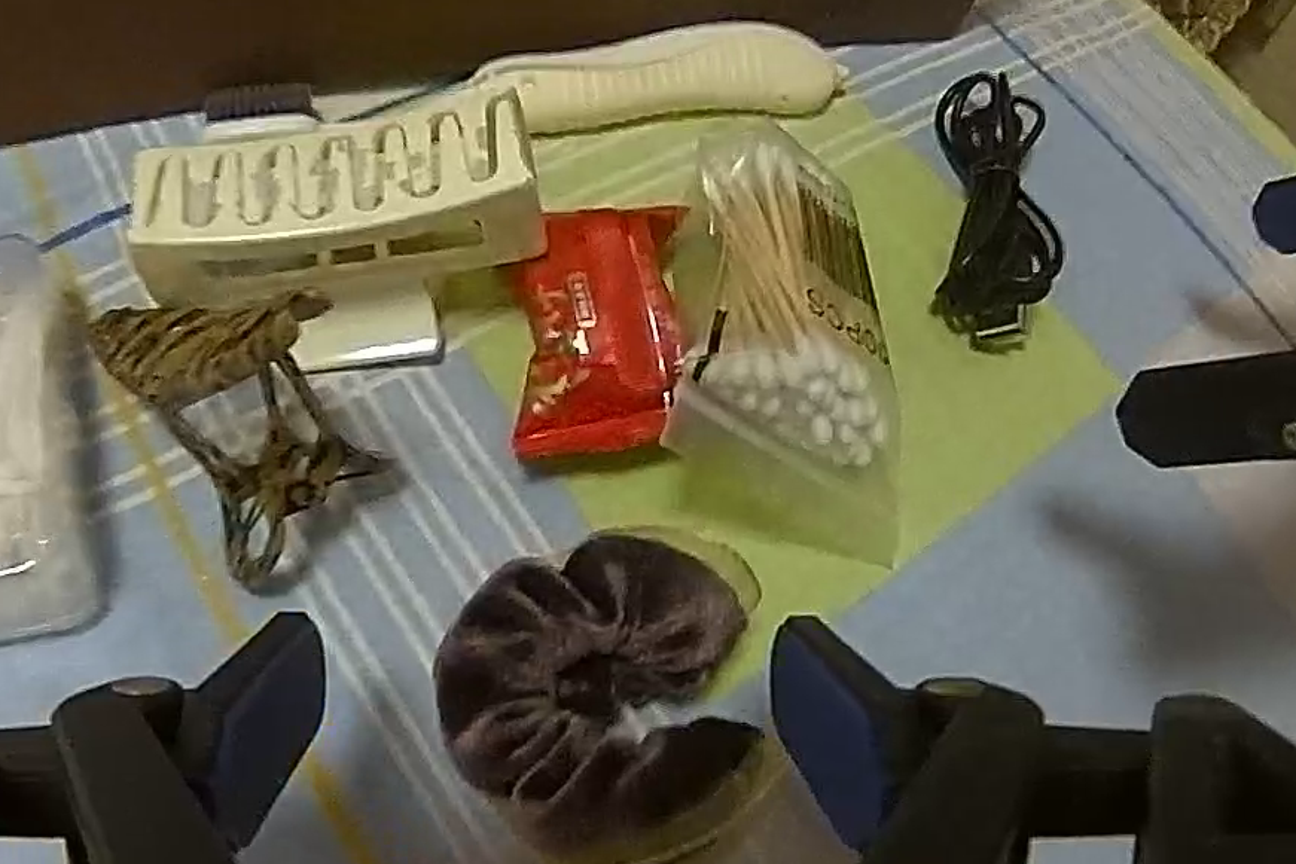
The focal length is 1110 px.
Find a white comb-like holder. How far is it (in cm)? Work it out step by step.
Pixel: (421, 192)
Edge pixels: (129, 245), (532, 167)
Span in pixels = √((532 − 129)² + (245 − 167)²) = 410 px
True span ≈ 8.2 cm
Distance from the camera = focal length × true span / span in pixels = 1110 × 8.2 / 410 = 22.2 cm
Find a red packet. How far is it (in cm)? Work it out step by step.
Pixel: (594, 293)
Edge pixels: (596, 210), (596, 452)
Span in pixels = 452 − 210 = 242 px
True span ≈ 5.4 cm
Distance from the camera = focal length × true span / span in pixels = 1110 × 5.4 / 242 = 24.8 cm
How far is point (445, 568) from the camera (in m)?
0.23
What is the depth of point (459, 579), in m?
0.23
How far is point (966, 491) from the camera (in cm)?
25.1
